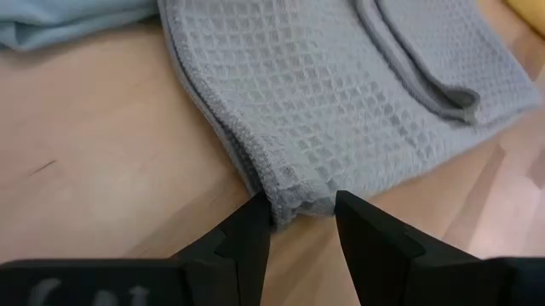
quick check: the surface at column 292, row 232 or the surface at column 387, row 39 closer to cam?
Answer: the surface at column 292, row 232
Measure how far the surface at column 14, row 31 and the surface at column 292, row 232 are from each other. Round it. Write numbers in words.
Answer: twelve centimetres
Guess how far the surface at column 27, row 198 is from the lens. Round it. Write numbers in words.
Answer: eight centimetres
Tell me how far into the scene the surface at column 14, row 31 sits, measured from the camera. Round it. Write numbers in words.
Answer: nine centimetres
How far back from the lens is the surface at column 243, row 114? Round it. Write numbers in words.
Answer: eleven centimetres
